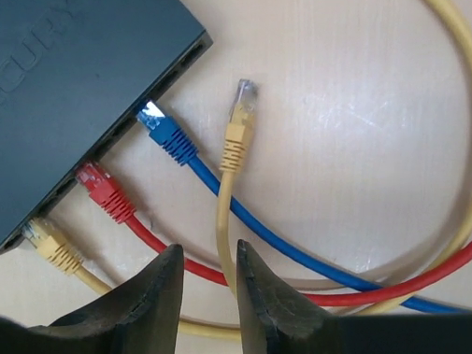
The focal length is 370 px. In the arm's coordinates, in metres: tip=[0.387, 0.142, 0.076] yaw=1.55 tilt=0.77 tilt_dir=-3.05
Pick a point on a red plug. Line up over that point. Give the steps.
Red plug: pixel (107, 193)
Where the gripper would land: (219, 236)
Offset right in the image: about -0.055 m
Offset up in the image: about 0.021 m
Image right, in the arm's axes = (cos(yaw), sin(yaw)) = (cos(1.55), sin(1.55)) = (0.021, 1.000)
Image up, in the arm's axes = (-sin(yaw), cos(yaw)) = (-1.000, 0.021)
Move = offset right * image right + offset up * image up = -0.055 * (0.021, 1.000) + 0.021 * (-1.000, 0.021) = (-0.022, -0.055) m
New position = tip + move = (0.387, 0.142) + (-0.022, -0.055) = (0.365, 0.087) m
Distance to move = sqrt((-0.022)^2 + (-0.055)^2) = 0.059 m
Lined up to begin with (within 0.02 m)? 0.059 >= 0.02, so no
